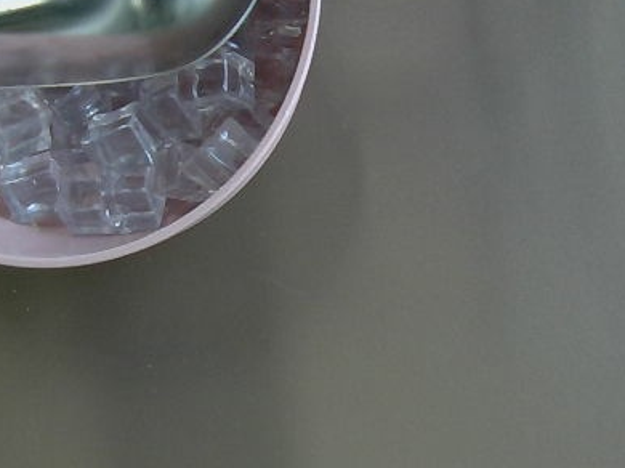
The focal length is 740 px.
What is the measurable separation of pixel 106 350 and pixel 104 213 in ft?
0.268

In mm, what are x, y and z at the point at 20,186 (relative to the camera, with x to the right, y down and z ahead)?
(-122, -19, 320)

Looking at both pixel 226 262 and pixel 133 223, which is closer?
pixel 133 223

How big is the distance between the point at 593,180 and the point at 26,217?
10.05 inches

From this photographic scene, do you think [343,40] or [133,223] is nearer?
[133,223]

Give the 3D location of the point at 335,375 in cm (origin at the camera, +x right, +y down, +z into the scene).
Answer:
(1.1, 6.8, 35.3)

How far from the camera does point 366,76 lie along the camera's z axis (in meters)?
0.362

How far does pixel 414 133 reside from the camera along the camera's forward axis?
0.357 meters

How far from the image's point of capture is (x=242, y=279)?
1.186ft

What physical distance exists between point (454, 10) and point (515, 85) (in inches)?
1.83

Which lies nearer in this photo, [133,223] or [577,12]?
[133,223]

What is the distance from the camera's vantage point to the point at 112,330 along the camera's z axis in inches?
14.46

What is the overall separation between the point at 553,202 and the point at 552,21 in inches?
3.38

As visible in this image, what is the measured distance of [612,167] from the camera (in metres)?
0.345

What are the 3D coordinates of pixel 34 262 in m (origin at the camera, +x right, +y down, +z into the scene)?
(-0.100, 0.010, 0.274)

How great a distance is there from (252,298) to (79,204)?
0.091 m

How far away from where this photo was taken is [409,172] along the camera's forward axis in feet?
1.168

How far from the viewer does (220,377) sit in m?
0.359

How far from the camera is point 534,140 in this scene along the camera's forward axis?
35.0cm

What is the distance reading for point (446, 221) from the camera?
35.2 cm

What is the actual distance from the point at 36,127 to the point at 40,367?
0.404 feet
